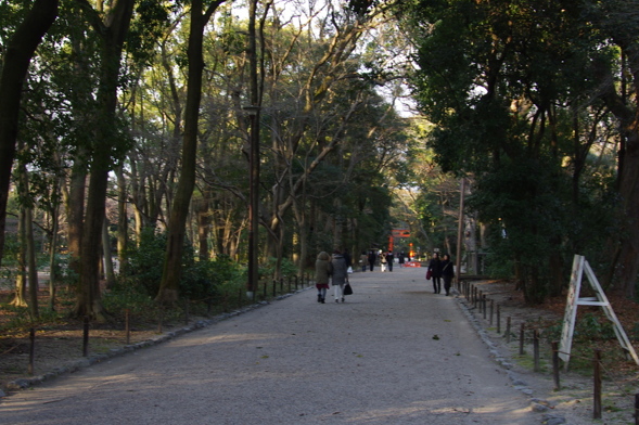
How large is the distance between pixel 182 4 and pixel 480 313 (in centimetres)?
1225

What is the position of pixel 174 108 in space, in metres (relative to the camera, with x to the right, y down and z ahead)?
(-6.42, -4.58, 33.93)

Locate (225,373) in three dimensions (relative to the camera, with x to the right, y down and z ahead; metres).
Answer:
(-1.38, 2.34, 11.45)

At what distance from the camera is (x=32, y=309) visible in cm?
1716

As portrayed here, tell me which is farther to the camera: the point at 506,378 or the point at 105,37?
the point at 105,37

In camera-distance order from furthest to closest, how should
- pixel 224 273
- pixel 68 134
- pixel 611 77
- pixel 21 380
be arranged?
pixel 224 273, pixel 611 77, pixel 68 134, pixel 21 380

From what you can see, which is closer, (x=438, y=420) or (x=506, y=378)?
(x=438, y=420)

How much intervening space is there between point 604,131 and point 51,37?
20.9 meters

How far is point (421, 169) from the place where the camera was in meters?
56.8

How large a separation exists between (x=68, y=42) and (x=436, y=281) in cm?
2068

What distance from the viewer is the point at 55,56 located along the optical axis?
15.1 metres

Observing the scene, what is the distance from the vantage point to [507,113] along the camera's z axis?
2252 cm

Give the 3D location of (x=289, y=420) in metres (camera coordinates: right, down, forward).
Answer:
(-0.33, 2.23, 8.49)

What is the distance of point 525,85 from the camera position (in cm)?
2236

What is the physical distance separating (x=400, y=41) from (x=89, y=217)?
20022 millimetres

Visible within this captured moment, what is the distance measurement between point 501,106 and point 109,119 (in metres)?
12.1

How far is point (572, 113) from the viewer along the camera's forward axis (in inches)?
933

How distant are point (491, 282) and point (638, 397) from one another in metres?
33.4

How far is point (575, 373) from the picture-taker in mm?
11851

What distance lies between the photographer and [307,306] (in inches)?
995

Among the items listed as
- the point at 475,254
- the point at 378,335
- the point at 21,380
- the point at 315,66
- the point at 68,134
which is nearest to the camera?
the point at 21,380

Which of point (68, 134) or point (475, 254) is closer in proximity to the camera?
point (68, 134)

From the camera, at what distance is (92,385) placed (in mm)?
10553
